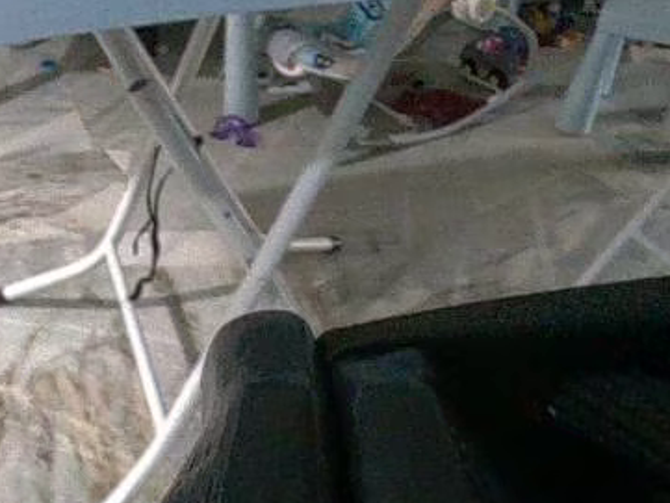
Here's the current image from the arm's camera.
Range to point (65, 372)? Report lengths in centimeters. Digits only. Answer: 107.0
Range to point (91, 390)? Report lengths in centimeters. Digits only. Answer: 104.7
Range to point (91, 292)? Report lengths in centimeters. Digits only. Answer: 120.9
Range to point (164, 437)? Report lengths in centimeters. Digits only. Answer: 80.4
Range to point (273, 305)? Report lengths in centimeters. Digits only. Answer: 79.7
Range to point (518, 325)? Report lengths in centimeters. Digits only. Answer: 8.7
